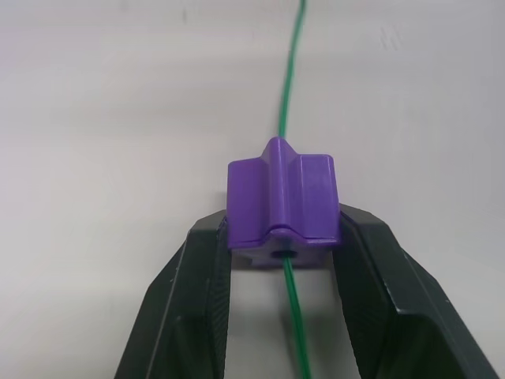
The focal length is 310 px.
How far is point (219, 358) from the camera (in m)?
0.068
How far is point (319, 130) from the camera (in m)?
0.122
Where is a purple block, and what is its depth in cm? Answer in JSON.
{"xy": [283, 208], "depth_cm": 7.9}
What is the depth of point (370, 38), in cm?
14.5
